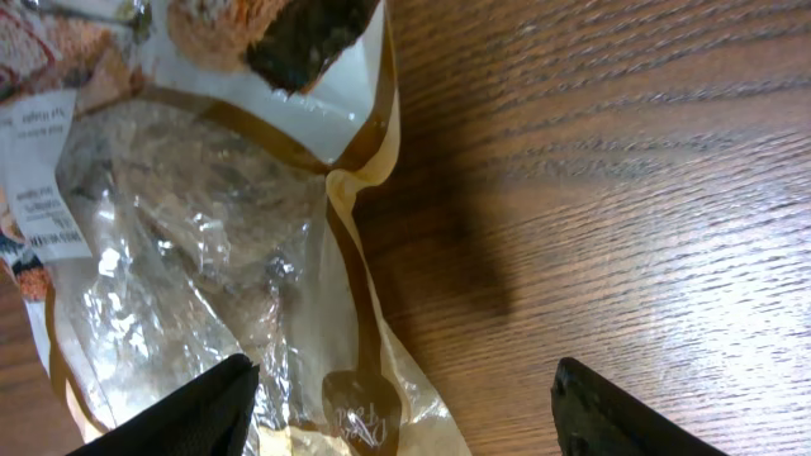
the beige crinkled plastic pouch at (200, 120) sideways distance from gripper ... 1.9 in to the left
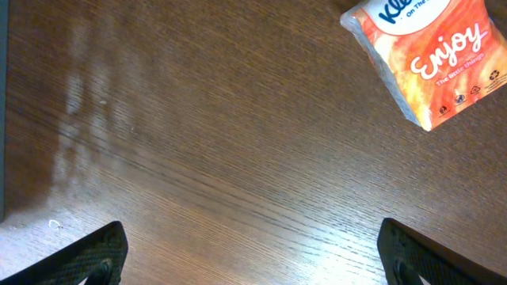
the orange-and-white tissue pack at (432, 40) sideways distance from gripper ... 3.2 in to the right
